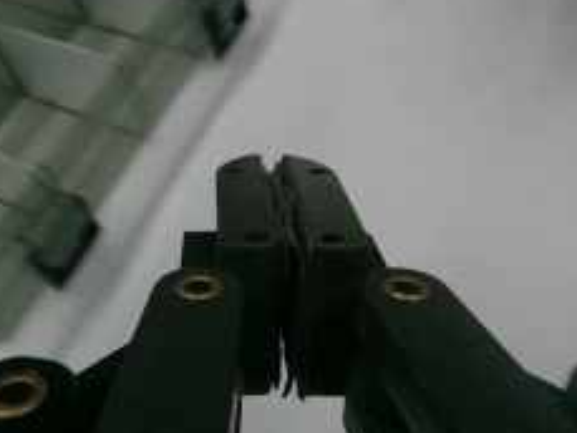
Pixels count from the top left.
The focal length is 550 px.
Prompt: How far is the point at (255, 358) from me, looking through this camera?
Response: 0.083 metres

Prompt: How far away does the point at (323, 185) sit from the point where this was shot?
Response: 0.100 metres

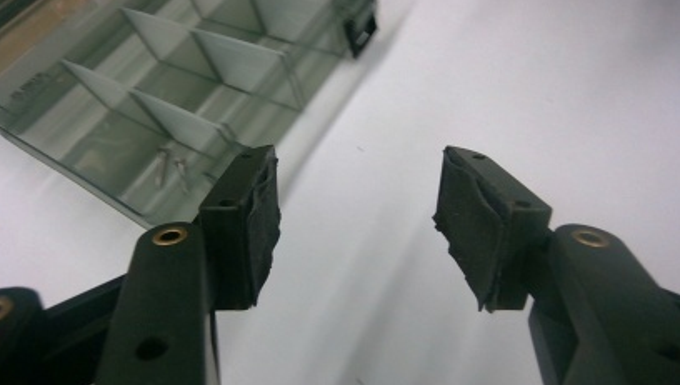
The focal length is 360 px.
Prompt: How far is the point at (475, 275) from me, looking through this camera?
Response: 0.091 metres

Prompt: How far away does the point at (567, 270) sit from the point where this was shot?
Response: 0.067 metres

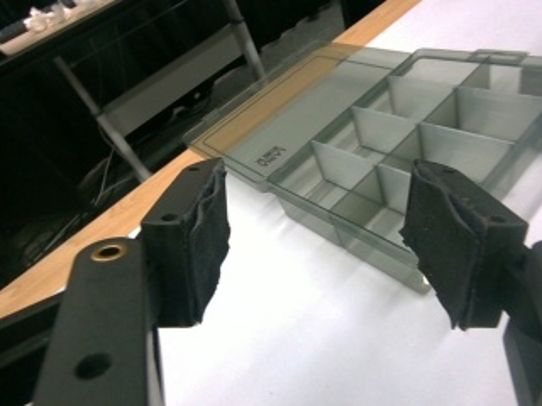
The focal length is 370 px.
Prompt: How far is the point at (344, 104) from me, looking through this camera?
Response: 0.375 metres

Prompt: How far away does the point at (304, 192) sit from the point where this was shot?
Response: 0.303 metres

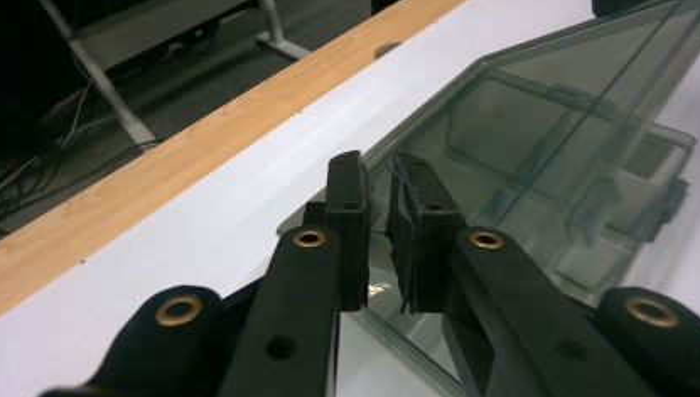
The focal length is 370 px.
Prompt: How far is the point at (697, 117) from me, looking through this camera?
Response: 0.271 metres

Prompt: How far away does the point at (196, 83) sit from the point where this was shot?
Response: 1.672 metres

